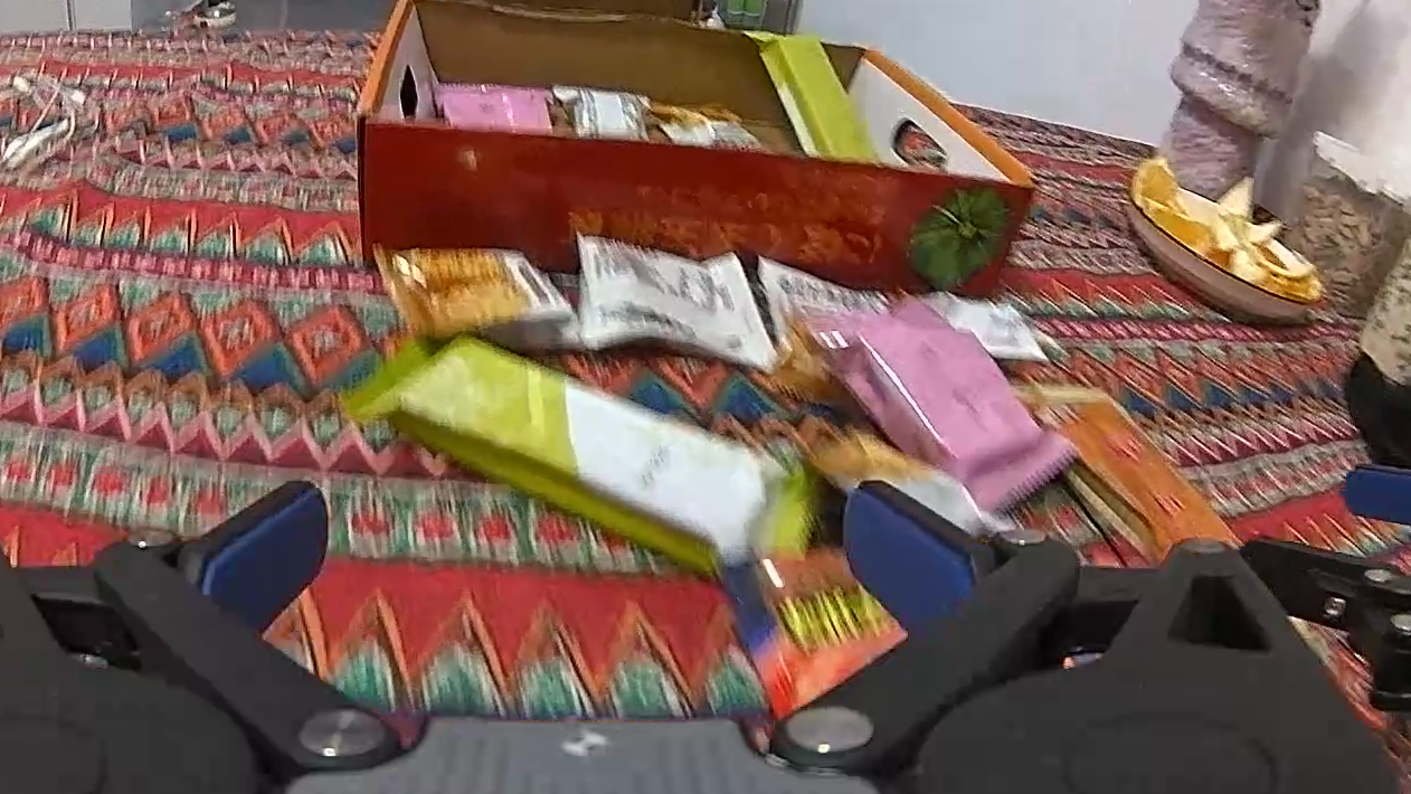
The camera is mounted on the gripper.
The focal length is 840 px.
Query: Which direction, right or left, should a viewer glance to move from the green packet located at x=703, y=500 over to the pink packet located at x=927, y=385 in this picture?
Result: right
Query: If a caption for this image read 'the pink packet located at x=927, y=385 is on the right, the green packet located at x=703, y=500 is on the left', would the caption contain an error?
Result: no
